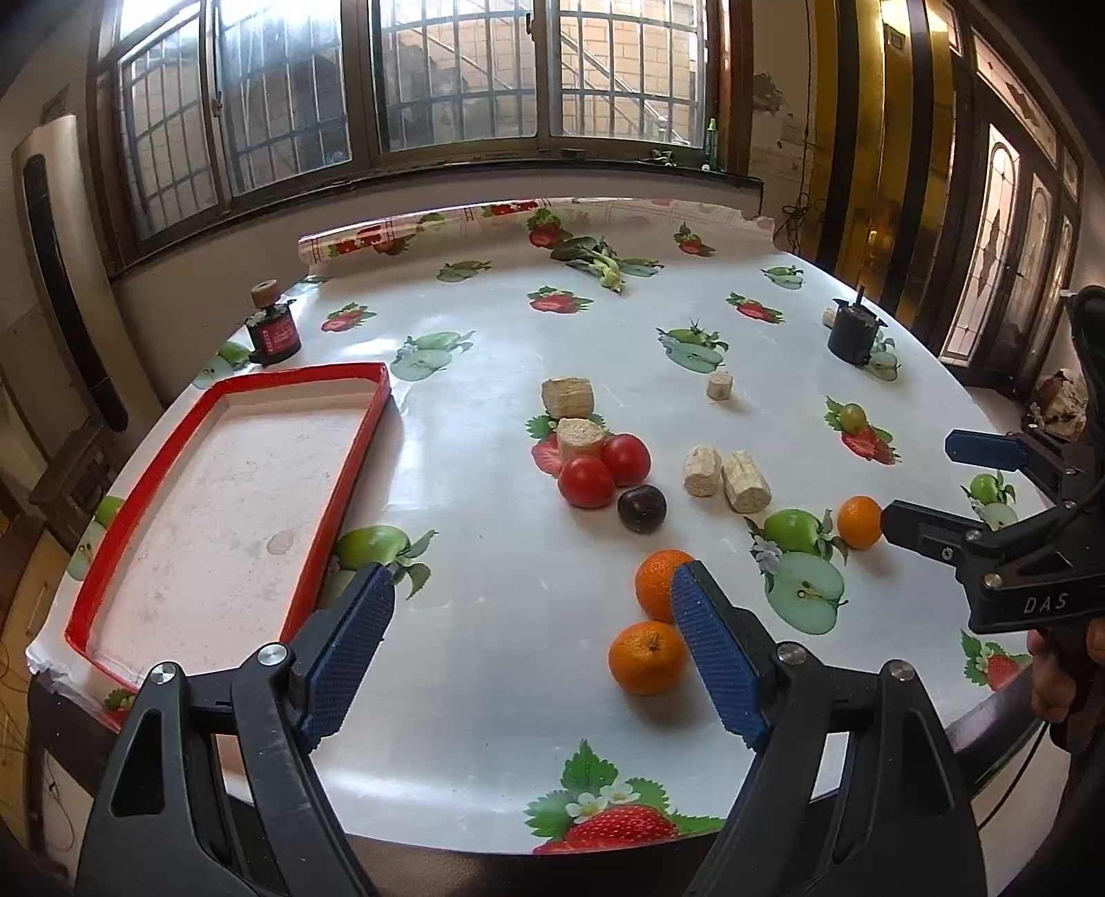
<question>Taking horizontal pixel position as a number rising toward the right, does the dark plum score lower than the red-labelled jar?</question>
<answer>no</answer>
<question>A tight bounding box around the red-labelled jar must grow to also include the dark plum. Which side edge has to be pushed outward, the right or left one?</question>
<answer>right</answer>
<question>Using a depth slice that isolates whichever of the dark plum and the red-labelled jar is nearer, would the slice contain the red-labelled jar?</question>
<answer>no</answer>
<question>Is the sign of range_to(the red-labelled jar) minus range_to(the dark plum) negative or positive?</question>
<answer>positive</answer>
